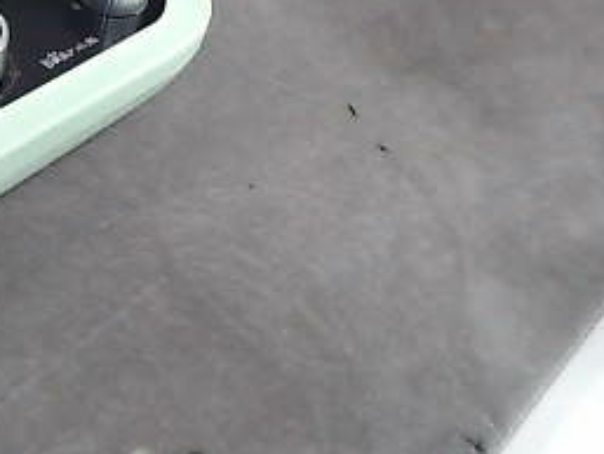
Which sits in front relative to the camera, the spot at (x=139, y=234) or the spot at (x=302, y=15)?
The spot at (x=139, y=234).
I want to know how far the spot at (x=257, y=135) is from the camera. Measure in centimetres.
51.2 centimetres.
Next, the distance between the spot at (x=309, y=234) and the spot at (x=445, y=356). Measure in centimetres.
7.9 centimetres.
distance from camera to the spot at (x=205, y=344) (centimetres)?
43.0 centimetres.
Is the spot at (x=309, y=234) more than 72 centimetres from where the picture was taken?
Nope.
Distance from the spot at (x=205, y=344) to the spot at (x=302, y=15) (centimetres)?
22.3 centimetres.
